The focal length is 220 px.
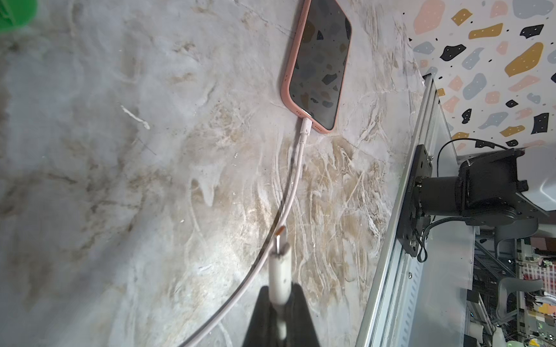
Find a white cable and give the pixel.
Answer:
(298,170)

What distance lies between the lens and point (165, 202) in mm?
135

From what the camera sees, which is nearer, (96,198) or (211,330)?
(96,198)

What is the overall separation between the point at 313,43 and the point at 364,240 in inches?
8.95

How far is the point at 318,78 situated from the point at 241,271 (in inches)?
7.33

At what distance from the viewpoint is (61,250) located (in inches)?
4.13

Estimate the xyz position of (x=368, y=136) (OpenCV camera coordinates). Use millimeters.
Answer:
(128, -49, 304)

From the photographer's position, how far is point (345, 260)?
249 millimetres

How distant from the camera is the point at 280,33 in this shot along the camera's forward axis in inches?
8.18

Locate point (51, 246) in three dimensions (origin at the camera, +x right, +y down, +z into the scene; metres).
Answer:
(-0.106, 0.032, 0.103)

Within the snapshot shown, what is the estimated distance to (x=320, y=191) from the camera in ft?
0.75

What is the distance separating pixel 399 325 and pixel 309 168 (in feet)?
0.94

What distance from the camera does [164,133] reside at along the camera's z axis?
0.14m

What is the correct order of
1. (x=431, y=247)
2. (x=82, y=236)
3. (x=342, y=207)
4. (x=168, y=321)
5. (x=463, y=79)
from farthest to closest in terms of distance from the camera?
(x=463, y=79) > (x=431, y=247) > (x=342, y=207) > (x=168, y=321) > (x=82, y=236)

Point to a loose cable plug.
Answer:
[279, 267]

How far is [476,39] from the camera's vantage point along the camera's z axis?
44.2 cm

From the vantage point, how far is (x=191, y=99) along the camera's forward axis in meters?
0.15

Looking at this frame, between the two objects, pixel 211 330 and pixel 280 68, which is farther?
pixel 280 68

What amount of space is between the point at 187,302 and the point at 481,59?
669 mm
